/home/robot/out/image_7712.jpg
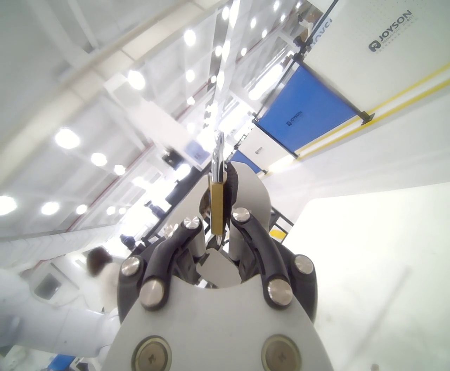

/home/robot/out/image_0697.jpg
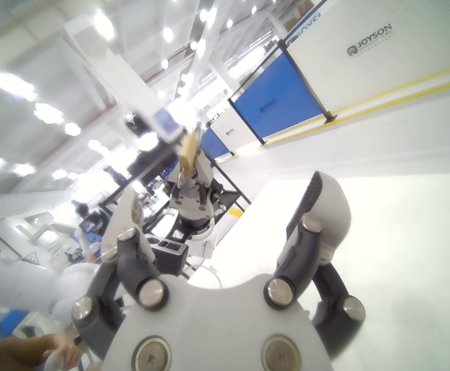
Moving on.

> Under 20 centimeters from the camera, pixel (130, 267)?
yes
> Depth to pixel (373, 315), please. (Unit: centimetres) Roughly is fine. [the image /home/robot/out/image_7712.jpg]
25 centimeters
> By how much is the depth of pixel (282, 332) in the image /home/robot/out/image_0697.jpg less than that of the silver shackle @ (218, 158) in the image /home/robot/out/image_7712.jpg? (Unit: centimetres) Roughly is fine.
6 centimeters
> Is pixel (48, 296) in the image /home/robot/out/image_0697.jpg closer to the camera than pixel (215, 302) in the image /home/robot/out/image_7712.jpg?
no
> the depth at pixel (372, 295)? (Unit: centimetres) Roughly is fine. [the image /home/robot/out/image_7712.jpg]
27 centimeters
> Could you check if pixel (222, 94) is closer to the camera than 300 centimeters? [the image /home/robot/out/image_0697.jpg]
no
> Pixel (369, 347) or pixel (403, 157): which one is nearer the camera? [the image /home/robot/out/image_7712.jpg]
pixel (369, 347)
